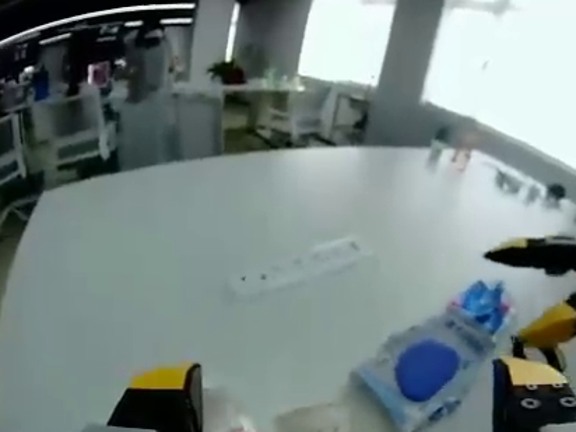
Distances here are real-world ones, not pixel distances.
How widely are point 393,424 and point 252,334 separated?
0.21 m

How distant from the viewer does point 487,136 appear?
2.05 metres

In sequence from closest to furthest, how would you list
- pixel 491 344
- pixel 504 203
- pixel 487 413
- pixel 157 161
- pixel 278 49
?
pixel 487 413
pixel 491 344
pixel 504 203
pixel 157 161
pixel 278 49

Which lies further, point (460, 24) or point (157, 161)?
point (460, 24)

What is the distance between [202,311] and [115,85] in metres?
3.13

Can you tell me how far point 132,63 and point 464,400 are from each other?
2.76 metres

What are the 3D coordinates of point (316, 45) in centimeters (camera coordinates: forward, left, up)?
(378.2, -31.2, 247.1)

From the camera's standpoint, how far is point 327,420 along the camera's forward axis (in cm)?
21.9

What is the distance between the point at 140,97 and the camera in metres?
2.07

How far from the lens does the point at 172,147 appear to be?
117.2 cm

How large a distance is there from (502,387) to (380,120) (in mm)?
3347

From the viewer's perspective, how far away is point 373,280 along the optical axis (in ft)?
1.60

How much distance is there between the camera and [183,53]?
483.2cm

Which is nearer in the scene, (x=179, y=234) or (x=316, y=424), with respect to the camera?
(x=316, y=424)

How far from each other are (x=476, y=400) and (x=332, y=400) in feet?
0.65

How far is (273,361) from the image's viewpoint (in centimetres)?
34.0

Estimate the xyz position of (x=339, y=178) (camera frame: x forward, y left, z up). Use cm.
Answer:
(87.7, -15.1, 11.4)

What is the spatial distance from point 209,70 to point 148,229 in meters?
3.19

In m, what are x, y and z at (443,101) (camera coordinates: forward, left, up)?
(2.362, -1.406, 1.115)

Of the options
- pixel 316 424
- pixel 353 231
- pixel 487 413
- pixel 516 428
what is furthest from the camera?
pixel 353 231

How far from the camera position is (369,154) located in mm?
1141

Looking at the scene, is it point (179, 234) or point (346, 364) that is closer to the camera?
point (346, 364)

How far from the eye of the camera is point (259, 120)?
328.1 cm
